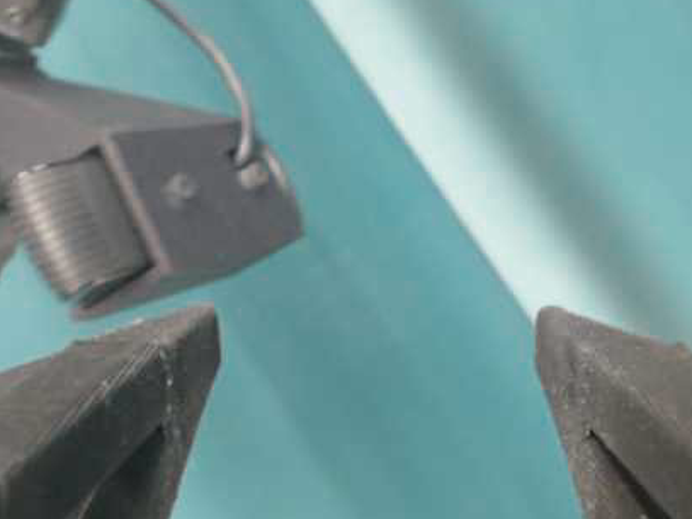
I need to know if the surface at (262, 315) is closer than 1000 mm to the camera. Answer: yes
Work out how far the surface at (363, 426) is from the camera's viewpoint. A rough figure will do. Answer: 53 cm
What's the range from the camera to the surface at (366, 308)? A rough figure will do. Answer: 55 cm
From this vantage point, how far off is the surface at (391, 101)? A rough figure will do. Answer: 57 cm
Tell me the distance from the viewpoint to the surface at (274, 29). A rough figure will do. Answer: 59 cm
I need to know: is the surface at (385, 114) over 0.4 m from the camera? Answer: yes
